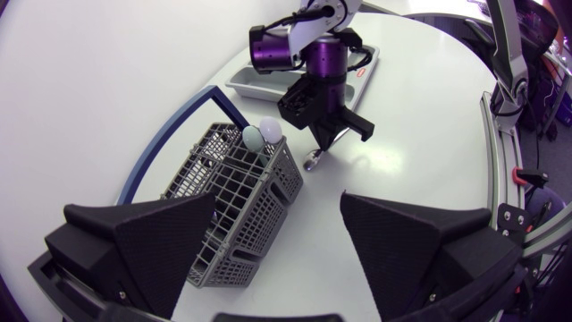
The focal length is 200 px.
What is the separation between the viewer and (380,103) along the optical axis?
1.286 ft

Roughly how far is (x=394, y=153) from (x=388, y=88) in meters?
0.183

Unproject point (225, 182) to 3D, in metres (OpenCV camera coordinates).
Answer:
(-0.069, 0.049, 0.260)

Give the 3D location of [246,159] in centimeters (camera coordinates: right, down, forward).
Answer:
(-4.1, 1.8, 26.3)

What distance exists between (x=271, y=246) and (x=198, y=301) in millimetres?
175

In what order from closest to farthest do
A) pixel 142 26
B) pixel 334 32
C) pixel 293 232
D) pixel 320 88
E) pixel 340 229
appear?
pixel 334 32
pixel 320 88
pixel 340 229
pixel 293 232
pixel 142 26

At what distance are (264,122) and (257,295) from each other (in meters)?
0.256

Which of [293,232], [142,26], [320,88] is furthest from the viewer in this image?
[142,26]

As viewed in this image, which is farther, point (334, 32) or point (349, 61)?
point (349, 61)

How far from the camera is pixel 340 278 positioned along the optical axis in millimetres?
230

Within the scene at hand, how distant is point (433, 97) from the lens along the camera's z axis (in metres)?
0.350

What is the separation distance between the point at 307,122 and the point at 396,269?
0.223 meters

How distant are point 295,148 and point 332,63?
0.198 metres

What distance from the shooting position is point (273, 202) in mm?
269

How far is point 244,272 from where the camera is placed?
0.244 m

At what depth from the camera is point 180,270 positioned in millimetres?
65

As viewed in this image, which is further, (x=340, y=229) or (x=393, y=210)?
(x=340, y=229)

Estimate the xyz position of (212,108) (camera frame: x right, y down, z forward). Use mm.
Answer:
(-199, -113, 589)

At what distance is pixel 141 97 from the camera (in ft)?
1.752

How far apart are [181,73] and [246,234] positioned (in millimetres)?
624

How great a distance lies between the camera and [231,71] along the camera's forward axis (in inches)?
27.81

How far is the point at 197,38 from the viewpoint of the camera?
2.093 ft

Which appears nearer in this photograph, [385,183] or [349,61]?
[385,183]
